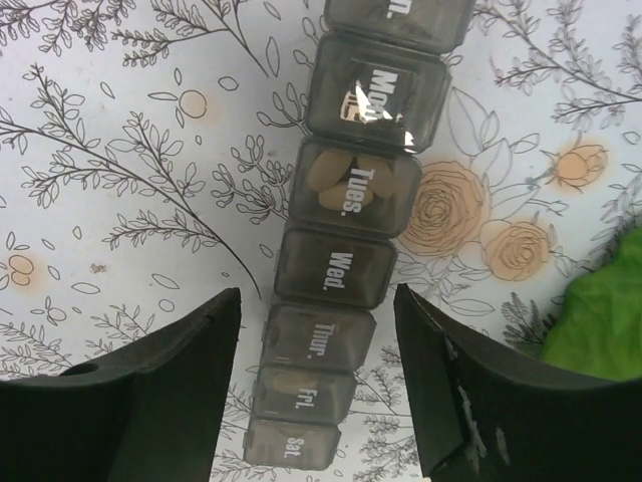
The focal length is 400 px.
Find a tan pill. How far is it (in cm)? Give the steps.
Pixel: (331, 165)
Edges: (309, 187), (344, 152)
Size in pixels = √((344 − 309)² + (187 − 152)²) = 49 px
True size ≈ 1.5 cm
Depth = focal length × true size / size in pixels = 400 × 1.5 / 49 = 12.2 cm
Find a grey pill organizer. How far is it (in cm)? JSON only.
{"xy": [379, 84], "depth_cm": 11.1}
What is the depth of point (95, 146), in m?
0.135
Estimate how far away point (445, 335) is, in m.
0.096
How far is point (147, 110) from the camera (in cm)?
13.1
